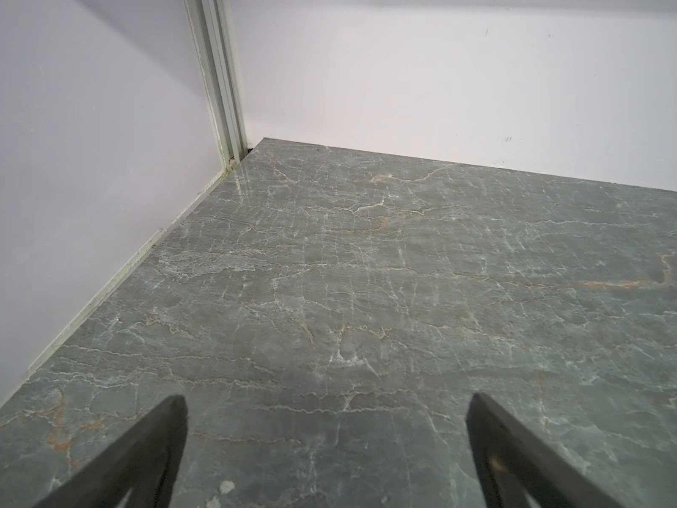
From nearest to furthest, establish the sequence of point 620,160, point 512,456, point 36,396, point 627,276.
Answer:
point 512,456 < point 36,396 < point 627,276 < point 620,160

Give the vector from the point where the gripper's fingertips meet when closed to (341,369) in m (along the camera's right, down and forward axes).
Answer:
(0.008, 0.027, 0.107)

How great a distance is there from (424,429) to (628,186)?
40.0 cm

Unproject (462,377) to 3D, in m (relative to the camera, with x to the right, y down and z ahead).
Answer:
(0.084, 0.079, 0.202)

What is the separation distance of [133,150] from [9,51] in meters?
0.110

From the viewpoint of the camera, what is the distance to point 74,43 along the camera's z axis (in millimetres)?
225

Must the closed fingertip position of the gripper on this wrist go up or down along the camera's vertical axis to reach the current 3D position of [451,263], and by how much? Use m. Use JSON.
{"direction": "up", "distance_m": 0.041}

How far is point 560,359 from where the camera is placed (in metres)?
0.214

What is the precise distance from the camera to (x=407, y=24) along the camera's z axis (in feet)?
1.124

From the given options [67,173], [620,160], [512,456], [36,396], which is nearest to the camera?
[512,456]

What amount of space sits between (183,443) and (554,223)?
1.226 ft

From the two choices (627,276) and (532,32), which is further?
(532,32)

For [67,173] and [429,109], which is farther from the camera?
[429,109]

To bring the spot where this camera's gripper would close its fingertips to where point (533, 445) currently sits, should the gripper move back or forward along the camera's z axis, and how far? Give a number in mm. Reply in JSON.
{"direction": "back", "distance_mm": 21}

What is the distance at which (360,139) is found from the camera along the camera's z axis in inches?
17.47

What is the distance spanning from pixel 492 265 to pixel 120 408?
31.3cm

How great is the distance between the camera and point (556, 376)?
0.673ft

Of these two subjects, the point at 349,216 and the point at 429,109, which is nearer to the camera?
the point at 349,216

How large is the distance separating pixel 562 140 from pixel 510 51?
131 millimetres

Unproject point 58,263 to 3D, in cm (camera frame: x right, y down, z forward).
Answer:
(-24.1, 0.8, 22.8)

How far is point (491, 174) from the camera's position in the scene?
0.388 meters

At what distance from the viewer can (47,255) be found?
0.220 metres

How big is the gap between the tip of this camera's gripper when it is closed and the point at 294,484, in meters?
0.095

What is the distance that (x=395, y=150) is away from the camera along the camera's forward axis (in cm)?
44.3

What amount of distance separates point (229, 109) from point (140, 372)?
0.377 meters

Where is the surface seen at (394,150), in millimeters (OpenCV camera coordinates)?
(84, -148, 443)

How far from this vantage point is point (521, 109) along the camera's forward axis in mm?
375
